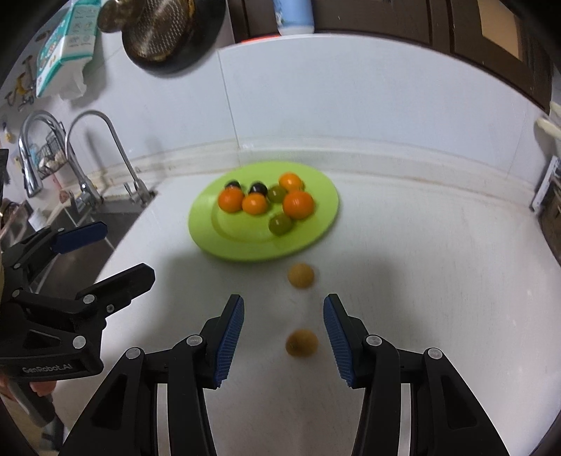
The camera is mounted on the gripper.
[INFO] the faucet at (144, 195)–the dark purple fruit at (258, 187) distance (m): 0.29
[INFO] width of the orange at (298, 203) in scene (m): 0.04
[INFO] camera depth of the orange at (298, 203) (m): 0.26
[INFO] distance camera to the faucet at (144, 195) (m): 0.40
